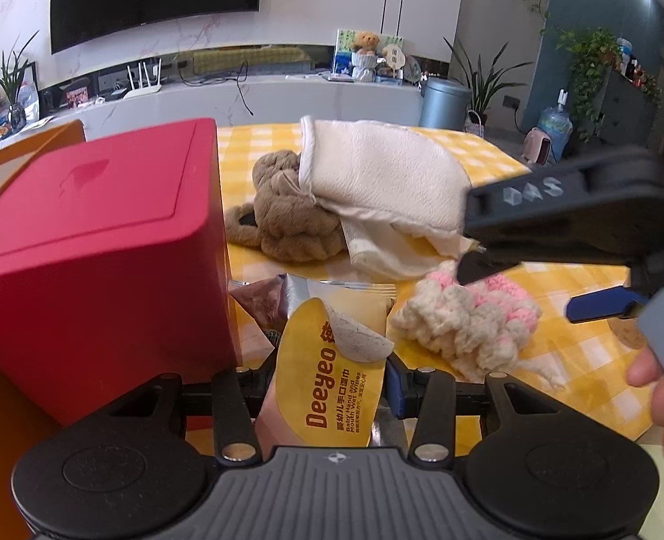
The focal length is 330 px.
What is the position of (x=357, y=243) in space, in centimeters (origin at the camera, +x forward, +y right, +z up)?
(20.4, 1.6, 1.7)

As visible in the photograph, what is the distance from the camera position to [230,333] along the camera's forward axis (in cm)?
11.2

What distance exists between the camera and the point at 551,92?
1.837 m

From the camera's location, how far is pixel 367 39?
4.780 ft

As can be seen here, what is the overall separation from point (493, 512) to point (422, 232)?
193mm

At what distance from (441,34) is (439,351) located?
207.9cm

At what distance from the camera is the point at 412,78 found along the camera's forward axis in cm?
161.6

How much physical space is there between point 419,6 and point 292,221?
196.9 centimetres

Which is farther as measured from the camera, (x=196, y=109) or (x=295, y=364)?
(x=196, y=109)

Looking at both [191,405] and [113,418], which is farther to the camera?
[191,405]

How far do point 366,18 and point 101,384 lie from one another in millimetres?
1966

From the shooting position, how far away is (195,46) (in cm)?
133.2

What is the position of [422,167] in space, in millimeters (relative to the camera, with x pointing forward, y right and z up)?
(235, 68, 78)

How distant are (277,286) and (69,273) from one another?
8.8cm

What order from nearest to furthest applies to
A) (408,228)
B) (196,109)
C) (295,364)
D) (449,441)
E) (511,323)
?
(449,441) → (295,364) → (511,323) → (408,228) → (196,109)

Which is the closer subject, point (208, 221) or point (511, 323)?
point (208, 221)

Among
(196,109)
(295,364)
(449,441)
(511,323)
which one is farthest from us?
(196,109)

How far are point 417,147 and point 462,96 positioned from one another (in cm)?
147.8

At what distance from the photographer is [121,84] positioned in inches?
51.47

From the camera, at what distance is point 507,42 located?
1.576m

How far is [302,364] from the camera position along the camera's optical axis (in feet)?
0.346

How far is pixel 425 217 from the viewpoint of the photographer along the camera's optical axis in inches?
8.56

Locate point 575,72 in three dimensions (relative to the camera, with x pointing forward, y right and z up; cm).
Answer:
(167.5, 188.1, 155.2)
